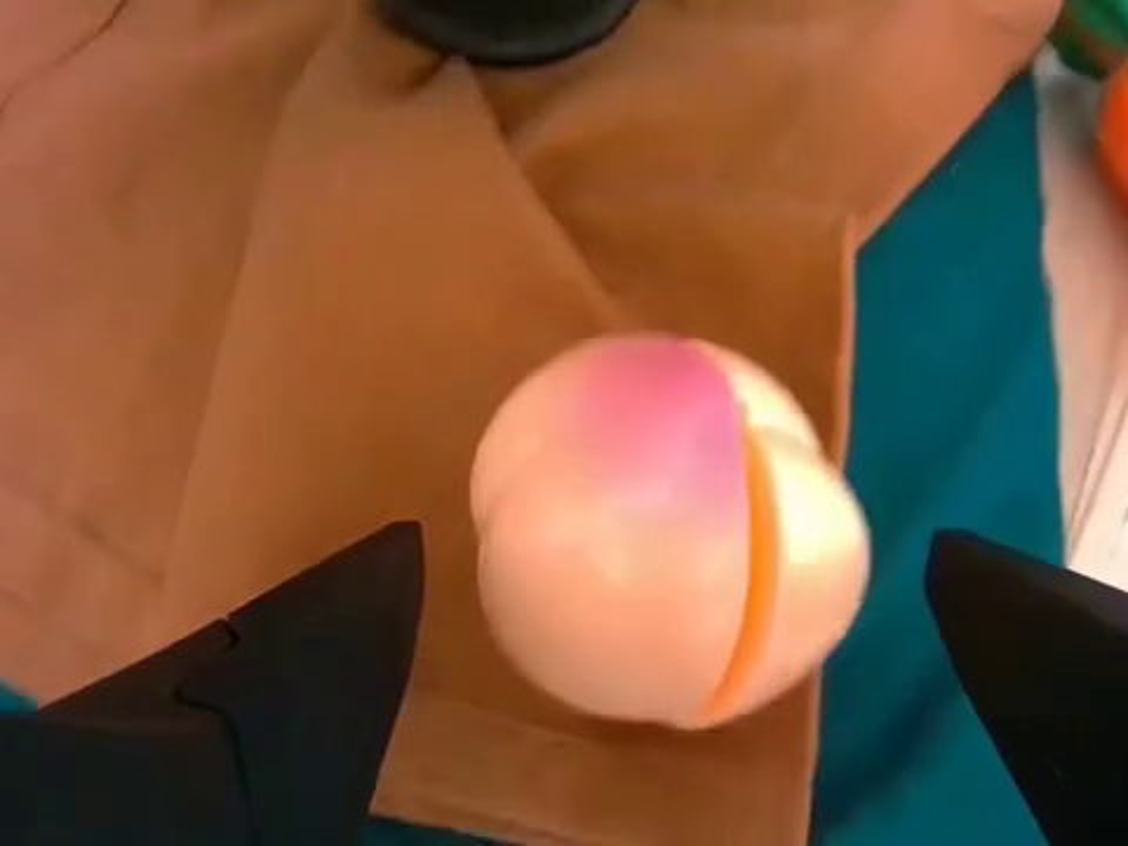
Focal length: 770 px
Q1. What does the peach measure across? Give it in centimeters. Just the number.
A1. 4.9

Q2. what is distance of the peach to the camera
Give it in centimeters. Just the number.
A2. 8.6

